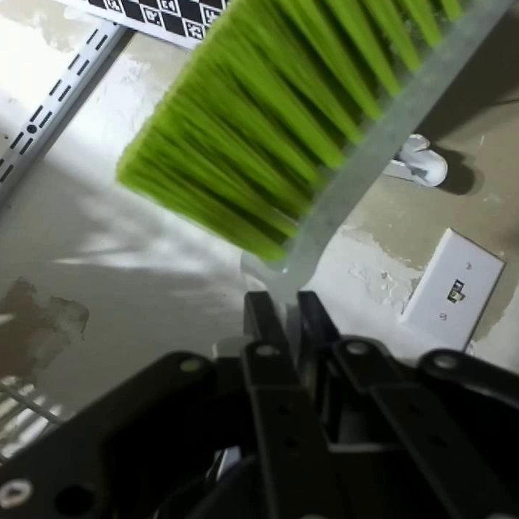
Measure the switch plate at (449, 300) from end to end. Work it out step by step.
Actual size ≈ 11.4 cm
Opposite edges: (427, 342), (478, 245)
Apparent size = √((478 − 427)² + (342 − 245)²) = 110 px
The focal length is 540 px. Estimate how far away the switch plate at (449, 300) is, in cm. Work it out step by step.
Depth = focal length × actual size ÷ apparent size = 540 × 11.4 ÷ 110 = 56.0 cm
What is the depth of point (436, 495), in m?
0.078
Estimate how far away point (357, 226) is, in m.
0.540
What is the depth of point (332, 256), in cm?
53.4
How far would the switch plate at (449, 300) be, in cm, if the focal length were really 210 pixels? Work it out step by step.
Depth = focal length × actual size ÷ apparent size = 210 × 11.4 ÷ 110 = 21.8 cm
